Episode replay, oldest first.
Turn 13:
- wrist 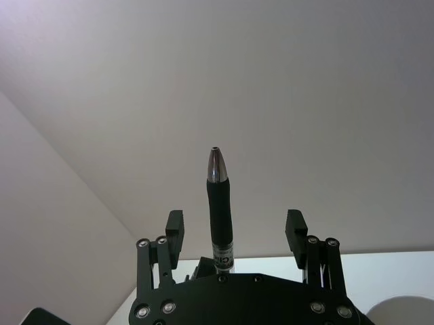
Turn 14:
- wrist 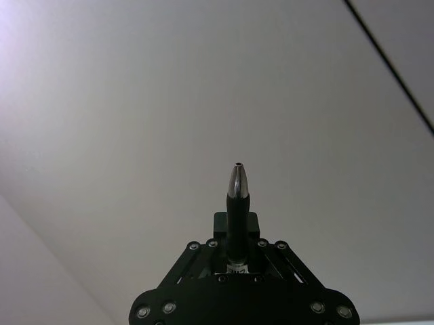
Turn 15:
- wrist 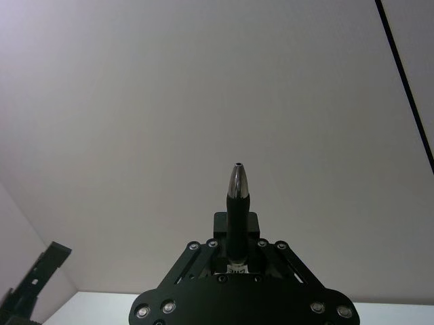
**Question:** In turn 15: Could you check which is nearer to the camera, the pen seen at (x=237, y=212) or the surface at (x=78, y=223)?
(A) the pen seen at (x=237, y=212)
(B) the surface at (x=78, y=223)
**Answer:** A

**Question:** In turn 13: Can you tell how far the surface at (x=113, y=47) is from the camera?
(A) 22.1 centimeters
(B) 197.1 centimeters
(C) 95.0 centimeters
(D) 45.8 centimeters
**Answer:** D

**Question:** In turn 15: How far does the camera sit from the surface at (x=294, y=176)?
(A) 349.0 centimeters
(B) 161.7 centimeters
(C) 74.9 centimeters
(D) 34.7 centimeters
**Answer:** D

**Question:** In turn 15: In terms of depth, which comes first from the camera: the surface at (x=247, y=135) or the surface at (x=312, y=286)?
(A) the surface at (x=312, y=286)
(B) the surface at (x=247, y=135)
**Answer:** A

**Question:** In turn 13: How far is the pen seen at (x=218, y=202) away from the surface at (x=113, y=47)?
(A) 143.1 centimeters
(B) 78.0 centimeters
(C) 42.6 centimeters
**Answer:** C

